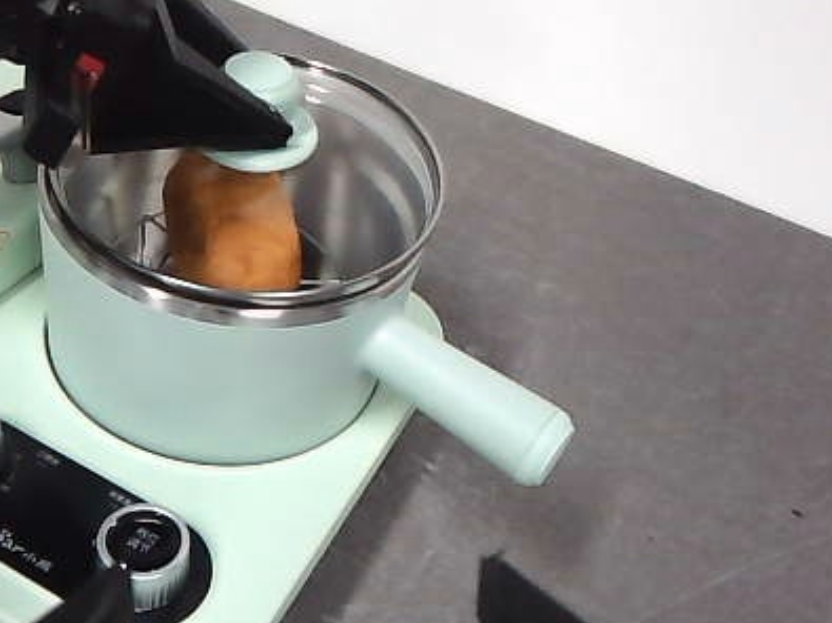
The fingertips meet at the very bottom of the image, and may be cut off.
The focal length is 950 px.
how much distance between gripper fingers and the orange-brown potato
Reply in plain English.
Answer:
The fingertips are 0.264 m from the orange-brown potato.
Would the gripper have to move left or right to meet the pot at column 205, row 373? Reply in plain English.
Answer:
Left, no doubt.
How far should I advance the hand so its fingertips are level with the pot? Reply in plain English.
Answer:
About 0.225 m.
